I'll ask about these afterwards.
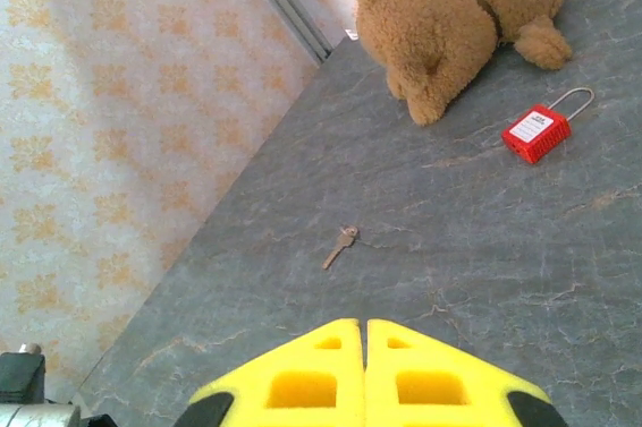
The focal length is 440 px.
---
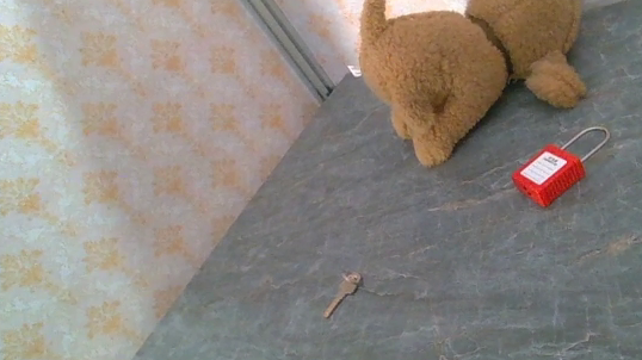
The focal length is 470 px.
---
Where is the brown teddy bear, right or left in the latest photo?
right
